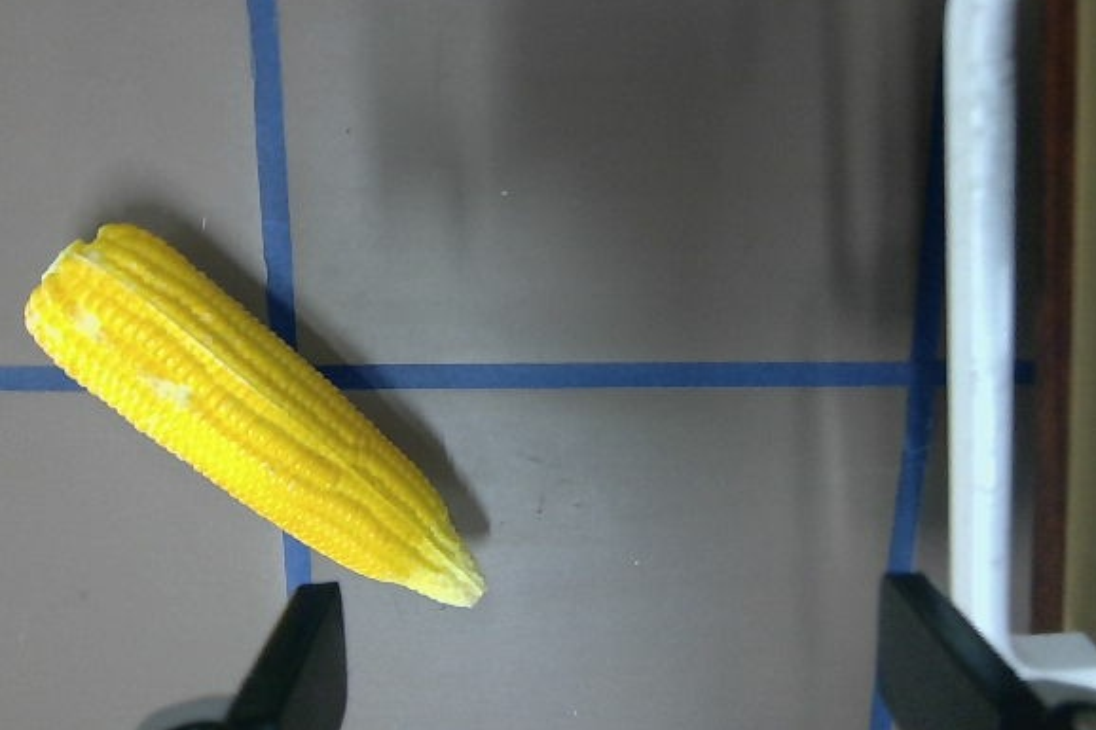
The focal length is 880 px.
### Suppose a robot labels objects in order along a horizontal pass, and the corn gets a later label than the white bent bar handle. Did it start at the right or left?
right

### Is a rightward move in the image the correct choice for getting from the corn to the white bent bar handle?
yes

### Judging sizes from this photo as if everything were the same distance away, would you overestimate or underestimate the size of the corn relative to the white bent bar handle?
underestimate

